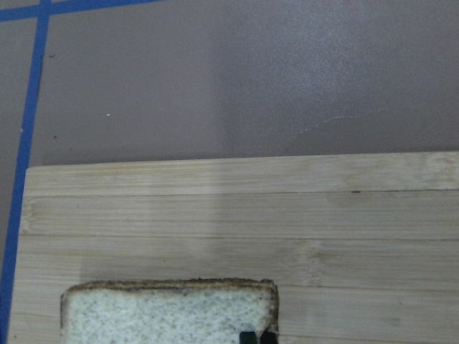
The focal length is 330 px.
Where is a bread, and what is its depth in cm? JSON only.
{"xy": [193, 311], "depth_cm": 14.8}
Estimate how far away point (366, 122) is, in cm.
18.8
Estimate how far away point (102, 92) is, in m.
0.227
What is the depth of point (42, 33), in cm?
24.8
